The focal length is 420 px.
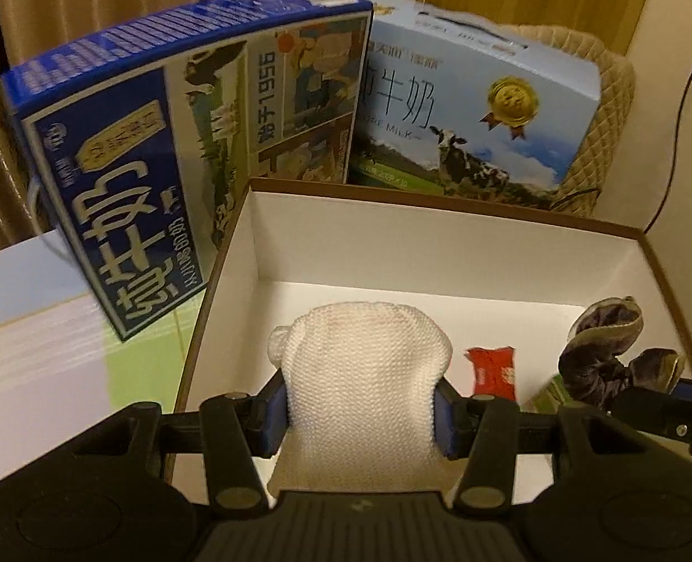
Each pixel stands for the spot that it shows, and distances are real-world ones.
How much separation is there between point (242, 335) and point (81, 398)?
152 mm

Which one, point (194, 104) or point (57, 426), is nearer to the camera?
point (194, 104)

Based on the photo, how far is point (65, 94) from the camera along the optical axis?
0.546ft

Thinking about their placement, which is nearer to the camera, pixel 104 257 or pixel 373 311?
pixel 373 311

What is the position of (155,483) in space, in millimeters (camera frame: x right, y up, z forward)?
(-33, -35, 60)

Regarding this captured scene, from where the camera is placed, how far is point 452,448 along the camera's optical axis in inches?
4.02

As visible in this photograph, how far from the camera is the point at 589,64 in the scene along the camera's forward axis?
0.340 meters

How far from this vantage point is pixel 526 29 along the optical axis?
0.443 m

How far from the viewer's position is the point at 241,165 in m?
0.308

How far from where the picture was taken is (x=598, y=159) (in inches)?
26.50

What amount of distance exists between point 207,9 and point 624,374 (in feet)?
1.137

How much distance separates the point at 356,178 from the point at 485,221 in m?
0.202

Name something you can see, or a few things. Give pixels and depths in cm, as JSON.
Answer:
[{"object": "dark sock", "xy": [607, 353], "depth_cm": 16.0}, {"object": "checked cloth", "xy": [36, 348], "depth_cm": 30.3}, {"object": "open brown box", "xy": [445, 240], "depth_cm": 33.0}]

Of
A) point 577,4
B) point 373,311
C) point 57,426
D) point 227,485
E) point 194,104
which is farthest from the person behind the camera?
point 577,4

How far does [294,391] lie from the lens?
0.129 metres

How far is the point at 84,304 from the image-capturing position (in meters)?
0.341

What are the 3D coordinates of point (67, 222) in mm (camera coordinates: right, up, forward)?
(-174, 36, 217)

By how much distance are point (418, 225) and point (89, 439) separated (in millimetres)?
279
